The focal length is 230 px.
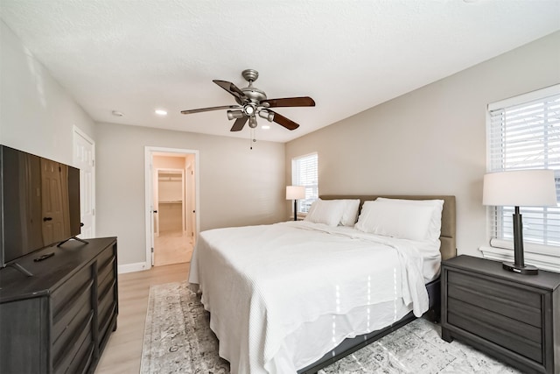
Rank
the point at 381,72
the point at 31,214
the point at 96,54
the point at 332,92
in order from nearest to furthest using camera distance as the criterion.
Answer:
the point at 31,214, the point at 96,54, the point at 381,72, the point at 332,92

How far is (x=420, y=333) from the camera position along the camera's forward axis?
2094mm

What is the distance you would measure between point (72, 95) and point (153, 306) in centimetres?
270

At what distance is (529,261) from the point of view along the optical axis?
1900 millimetres

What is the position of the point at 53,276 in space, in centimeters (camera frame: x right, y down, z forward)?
(-117, 46, 117)

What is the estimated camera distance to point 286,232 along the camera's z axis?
9.30 feet

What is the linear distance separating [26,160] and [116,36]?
1.10m

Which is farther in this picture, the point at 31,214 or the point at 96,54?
the point at 96,54

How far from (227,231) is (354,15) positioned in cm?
245

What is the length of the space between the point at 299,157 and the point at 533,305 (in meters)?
3.95

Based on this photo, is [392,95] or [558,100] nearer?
[558,100]

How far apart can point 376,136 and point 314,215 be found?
4.95 ft

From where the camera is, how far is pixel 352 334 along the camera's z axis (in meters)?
1.67

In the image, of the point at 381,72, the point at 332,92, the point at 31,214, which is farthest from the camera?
the point at 332,92

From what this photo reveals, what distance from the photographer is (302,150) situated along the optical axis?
192 inches

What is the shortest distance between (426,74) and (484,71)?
1.56 feet

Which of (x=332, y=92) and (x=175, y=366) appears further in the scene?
(x=332, y=92)

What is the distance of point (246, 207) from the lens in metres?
5.00

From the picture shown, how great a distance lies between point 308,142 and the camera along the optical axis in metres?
4.70

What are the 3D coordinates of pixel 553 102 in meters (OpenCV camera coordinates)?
(2.20, -0.68, 1.82)

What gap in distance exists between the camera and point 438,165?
2.54 metres

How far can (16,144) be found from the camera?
1642mm

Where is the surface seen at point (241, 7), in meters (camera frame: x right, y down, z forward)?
(-0.25, -1.17, 1.48)
